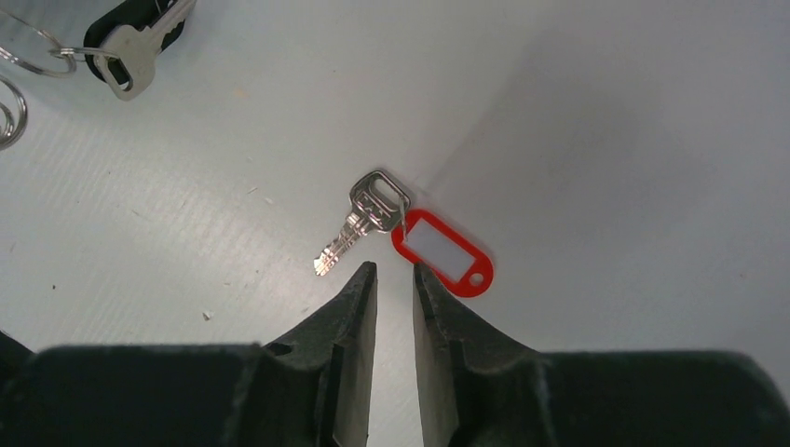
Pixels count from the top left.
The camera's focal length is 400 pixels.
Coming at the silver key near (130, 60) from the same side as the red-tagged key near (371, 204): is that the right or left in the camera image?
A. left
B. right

B

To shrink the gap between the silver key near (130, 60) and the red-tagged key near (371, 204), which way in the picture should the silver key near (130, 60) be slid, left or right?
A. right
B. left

A

